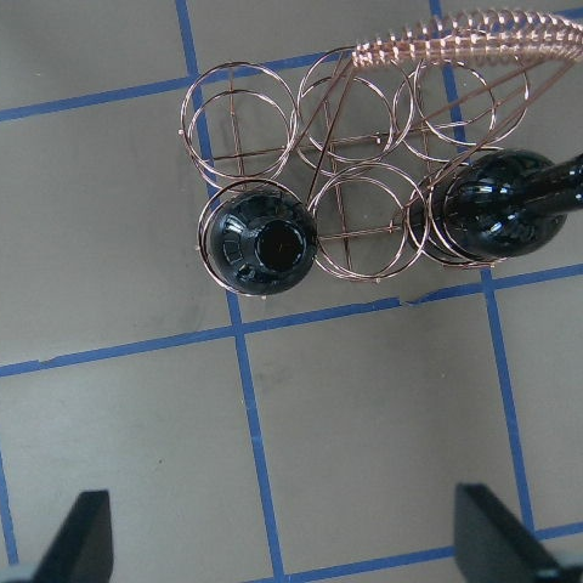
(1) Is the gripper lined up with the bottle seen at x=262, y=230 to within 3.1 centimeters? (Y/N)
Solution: N
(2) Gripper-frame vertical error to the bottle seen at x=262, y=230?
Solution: up 7.4 centimeters
